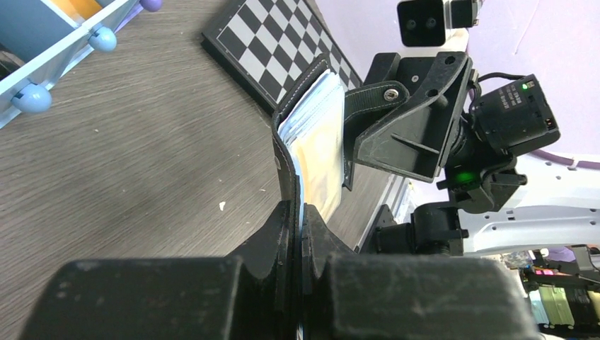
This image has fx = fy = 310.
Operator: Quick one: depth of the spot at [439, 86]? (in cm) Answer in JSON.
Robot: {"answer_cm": 21.8}
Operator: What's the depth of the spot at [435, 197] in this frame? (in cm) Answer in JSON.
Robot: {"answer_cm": 79.6}
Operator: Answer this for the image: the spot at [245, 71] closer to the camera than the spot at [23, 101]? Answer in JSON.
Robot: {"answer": false}
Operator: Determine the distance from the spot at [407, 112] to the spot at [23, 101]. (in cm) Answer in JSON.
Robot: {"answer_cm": 23.8}
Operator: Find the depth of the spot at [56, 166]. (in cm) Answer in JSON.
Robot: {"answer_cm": 21.6}
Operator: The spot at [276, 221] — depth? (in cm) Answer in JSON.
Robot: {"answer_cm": 11.5}
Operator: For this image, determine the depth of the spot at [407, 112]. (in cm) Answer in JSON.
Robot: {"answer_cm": 20.9}
